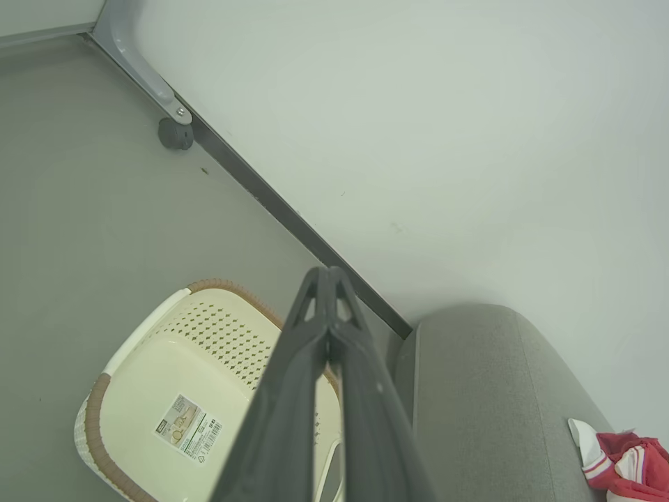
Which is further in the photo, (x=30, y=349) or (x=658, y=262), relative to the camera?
(x=658, y=262)

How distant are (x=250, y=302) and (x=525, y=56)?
529mm

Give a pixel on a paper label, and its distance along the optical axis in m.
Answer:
[189, 429], 0.436 m

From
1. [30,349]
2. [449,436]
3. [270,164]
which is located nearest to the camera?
[30,349]

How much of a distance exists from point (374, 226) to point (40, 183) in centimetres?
57.1

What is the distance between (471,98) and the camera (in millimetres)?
546

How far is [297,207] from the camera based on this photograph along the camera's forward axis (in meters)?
0.74

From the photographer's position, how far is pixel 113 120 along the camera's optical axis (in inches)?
22.28

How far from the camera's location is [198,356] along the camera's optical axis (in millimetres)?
489

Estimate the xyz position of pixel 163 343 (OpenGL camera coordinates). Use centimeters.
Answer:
(-24.1, -13.1, -46.0)

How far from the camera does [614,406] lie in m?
0.90

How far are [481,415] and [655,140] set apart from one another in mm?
517

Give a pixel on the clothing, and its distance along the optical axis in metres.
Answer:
(631, 466), 0.487 metres

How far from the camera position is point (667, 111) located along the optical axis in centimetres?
49.2

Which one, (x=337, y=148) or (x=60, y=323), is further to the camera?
(x=337, y=148)

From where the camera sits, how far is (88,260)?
17.32 inches

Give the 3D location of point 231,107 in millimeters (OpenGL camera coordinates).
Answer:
(-194, 272, -635)

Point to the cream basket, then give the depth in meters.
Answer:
[95, 418], 0.260 meters

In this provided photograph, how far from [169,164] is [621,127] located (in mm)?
755

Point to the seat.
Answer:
(488, 390)

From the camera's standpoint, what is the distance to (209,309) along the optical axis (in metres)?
0.44
